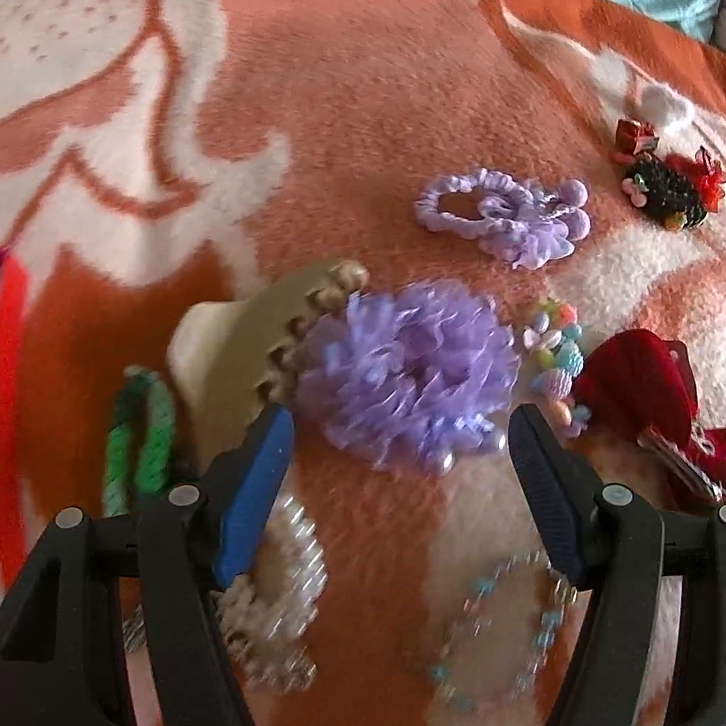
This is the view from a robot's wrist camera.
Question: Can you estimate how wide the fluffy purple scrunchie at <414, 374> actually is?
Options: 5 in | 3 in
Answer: 3 in

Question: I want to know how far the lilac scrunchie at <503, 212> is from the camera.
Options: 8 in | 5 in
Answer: 8 in

